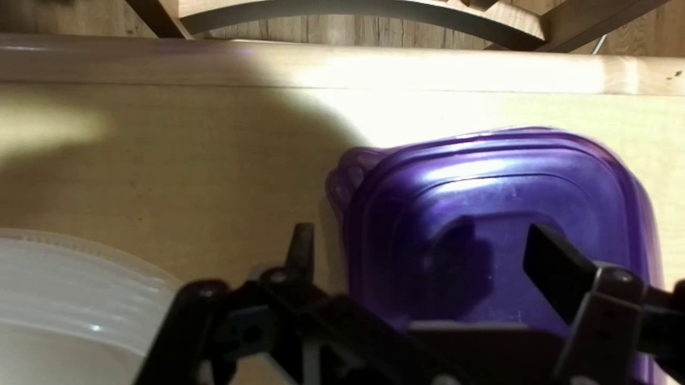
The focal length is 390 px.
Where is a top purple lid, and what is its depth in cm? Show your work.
Location: (508, 251)
Opposite edges: (346, 256), (653, 217)
Span in pixels = sqrt((653 - 346)^2 + (256 - 217)^2) = 309 px
Actual span ≈ 17.9 cm
Distance from the camera = focal length * actual span / span in pixels = 390 * 17.9 / 309 = 22.6 cm
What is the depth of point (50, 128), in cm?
20.3
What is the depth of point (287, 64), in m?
0.21
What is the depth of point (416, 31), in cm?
95.1
